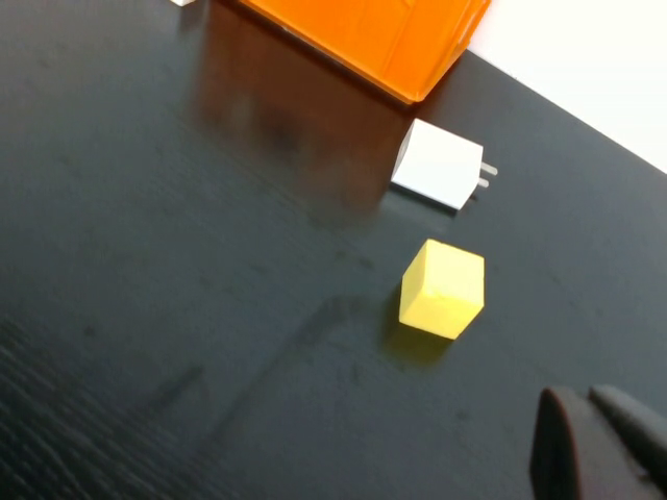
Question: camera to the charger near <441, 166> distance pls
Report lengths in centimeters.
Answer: That's 42.2 centimeters.

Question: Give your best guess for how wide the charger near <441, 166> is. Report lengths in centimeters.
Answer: About 4.7 centimeters, judging by the image.

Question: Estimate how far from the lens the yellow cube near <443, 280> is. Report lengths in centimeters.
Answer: Close to 34.2 centimeters.

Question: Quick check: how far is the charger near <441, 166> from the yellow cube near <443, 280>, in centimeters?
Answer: Somewhere around 11.0 centimeters.

